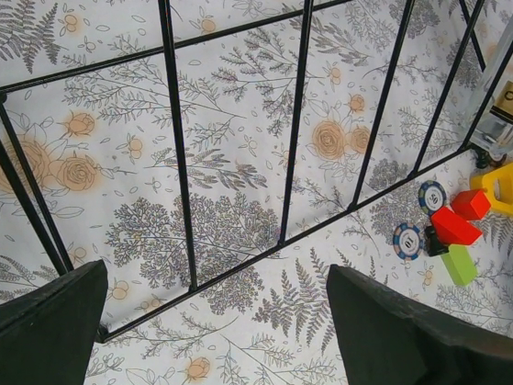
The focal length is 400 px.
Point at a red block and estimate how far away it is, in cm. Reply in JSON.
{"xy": [457, 233], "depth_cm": 41.8}
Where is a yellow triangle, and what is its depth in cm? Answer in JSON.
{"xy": [508, 204], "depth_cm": 46.5}
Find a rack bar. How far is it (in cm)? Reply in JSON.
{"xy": [287, 192], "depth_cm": 35.1}
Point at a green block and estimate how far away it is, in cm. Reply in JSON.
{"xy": [460, 266], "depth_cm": 43.2}
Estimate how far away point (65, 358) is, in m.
0.112
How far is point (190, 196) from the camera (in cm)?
33.9
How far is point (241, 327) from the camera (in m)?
0.349
